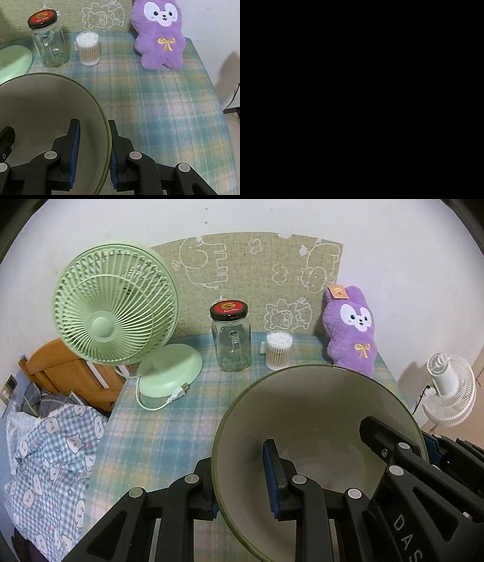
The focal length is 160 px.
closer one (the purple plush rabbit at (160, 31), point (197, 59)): the purple plush rabbit at (160, 31)
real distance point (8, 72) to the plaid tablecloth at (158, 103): 39.3 cm
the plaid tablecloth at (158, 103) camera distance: 35.0 cm
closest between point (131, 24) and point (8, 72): point (8, 72)
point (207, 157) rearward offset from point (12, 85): 16.5 cm
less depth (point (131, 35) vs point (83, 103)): point (83, 103)
